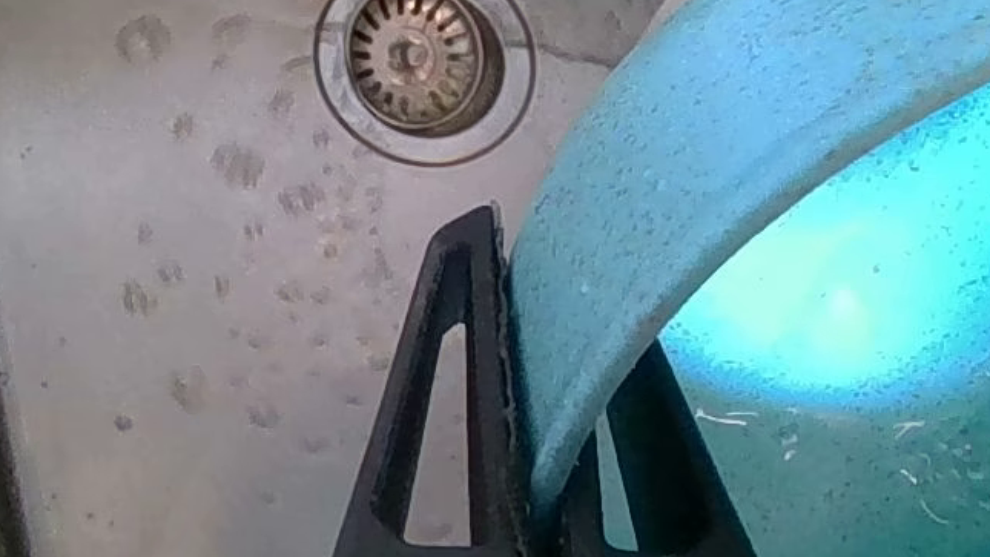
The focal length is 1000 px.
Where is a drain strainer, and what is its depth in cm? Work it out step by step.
Location: (425, 37)
Edges: (315, 60), (530, 60)
Size in pixels = 530 - 315 = 215 px
Actual size ≈ 11.6 cm
Depth = focal length * actual size / size in pixels = 1000 * 11.6 / 215 = 54.0 cm
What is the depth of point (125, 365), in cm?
47.9
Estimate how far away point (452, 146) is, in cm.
52.5
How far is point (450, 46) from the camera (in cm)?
53.7
